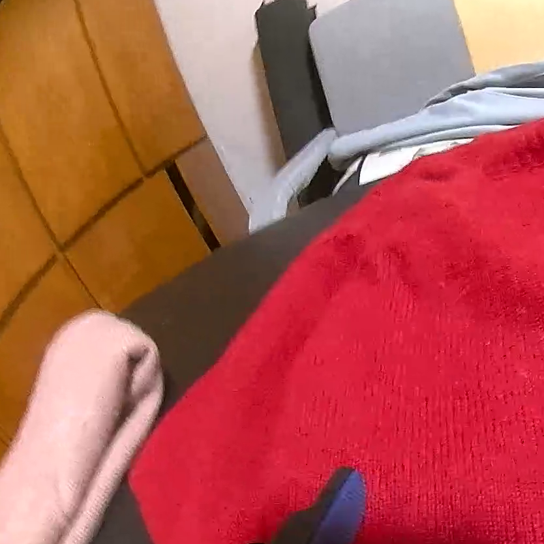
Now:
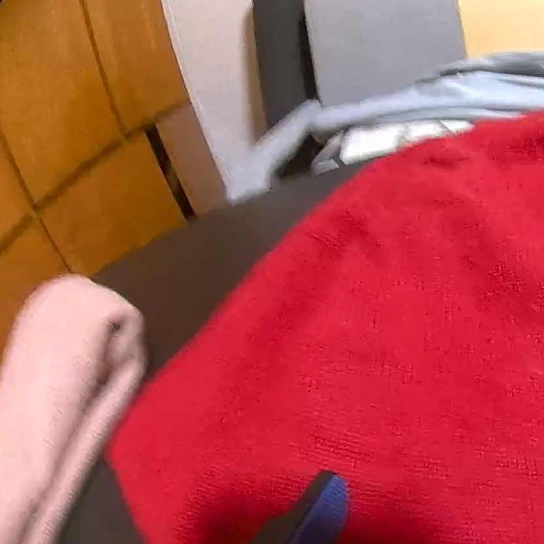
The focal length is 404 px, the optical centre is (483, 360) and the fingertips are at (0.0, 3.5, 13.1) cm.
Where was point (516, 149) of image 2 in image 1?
[511, 157]
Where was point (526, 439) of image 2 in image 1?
[518, 447]
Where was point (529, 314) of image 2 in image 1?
[521, 322]
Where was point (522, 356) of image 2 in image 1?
[513, 364]
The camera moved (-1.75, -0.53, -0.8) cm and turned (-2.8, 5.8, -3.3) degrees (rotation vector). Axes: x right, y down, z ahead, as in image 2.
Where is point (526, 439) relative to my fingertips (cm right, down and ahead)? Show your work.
Match in image 1: (518, 447)
Lens distortion: small
With the camera's turn undone = (518, 447) rotated by (2.8, -5.8, 3.3) degrees = (472, 427)
Shift in x = 472 − 526 = -54 px
Pixels from centre = 472 − 483 = -11 px
Depth = (focal length × move right − pixels from centre × move ahead) / shift = (404 × (-1.75) − (-11) × (-0.8)) / (-54) = (-707 − 8.8) / (-54) = -715.8 / (-54) = 13.3 cm
Right of the camera = (x − centre x) × depth / focal length = (526 − 483) × 13.3 / 404 = 1.4 cm
Down from the camera = (y − centre y) × depth / focal length = (439 − 360) × 13.3 / 404 = 2.6 cm
From the fingertips = (right, down, depth) − fingertips = (1.4, 2.6, 13.3) − (0.0, 3.5, 13.1) = (1.4, -0.9, 0.2) cm
Between the fingers? yes
